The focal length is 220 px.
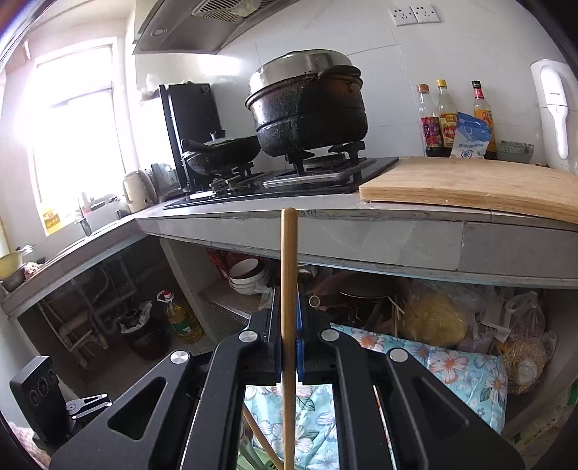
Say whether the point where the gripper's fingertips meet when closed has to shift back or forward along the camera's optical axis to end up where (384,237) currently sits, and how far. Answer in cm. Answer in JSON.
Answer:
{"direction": "forward", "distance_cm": 10.4}

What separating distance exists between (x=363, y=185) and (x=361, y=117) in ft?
0.848

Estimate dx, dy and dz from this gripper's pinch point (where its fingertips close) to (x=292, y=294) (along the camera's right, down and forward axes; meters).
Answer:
(0.001, -0.016, -0.047)

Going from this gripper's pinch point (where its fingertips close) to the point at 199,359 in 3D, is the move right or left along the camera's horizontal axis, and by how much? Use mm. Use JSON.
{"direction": "left", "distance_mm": 33}

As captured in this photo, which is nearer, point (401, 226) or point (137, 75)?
point (401, 226)

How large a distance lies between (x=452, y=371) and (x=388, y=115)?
29.02 inches

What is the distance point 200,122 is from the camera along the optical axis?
0.993m

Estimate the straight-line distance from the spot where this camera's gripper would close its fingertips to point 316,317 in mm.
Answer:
40

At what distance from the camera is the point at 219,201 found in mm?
501

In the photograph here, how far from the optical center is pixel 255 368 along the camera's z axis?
0.222 feet

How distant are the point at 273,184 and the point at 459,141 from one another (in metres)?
0.534

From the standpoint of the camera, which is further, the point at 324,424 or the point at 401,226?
the point at 324,424

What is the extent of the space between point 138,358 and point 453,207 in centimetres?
159.2

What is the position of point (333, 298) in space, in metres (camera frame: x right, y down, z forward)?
(0.127, 0.159, 0.577)

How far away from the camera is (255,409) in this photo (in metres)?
0.284

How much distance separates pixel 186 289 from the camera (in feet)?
3.167

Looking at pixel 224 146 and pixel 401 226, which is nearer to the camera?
pixel 401 226

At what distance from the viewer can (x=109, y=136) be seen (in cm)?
115.9

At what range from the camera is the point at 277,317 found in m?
0.093

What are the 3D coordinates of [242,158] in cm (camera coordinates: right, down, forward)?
(-15.2, -27.9, 73.0)

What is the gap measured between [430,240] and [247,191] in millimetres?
401

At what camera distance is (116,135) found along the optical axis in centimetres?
120.0

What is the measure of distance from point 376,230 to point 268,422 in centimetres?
32.4

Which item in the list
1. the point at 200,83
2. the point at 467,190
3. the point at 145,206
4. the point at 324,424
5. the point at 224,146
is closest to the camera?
the point at 467,190

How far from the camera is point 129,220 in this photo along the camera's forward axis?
0.868 metres

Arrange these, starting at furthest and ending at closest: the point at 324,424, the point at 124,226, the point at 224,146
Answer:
the point at 124,226, the point at 224,146, the point at 324,424

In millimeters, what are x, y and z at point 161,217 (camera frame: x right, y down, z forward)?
(-397, -70, 626)
